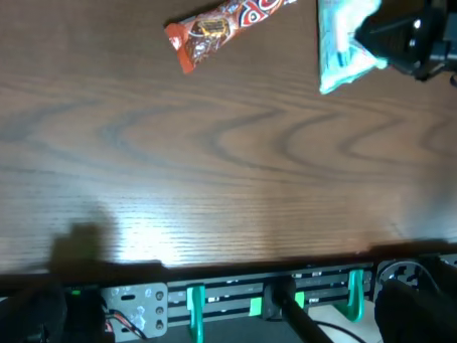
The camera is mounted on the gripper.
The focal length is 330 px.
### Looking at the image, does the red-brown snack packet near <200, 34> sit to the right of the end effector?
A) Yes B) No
B

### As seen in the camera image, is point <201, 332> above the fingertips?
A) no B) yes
A

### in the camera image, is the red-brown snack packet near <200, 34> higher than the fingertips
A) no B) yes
B

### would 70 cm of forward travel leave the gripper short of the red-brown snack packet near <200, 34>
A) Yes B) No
B

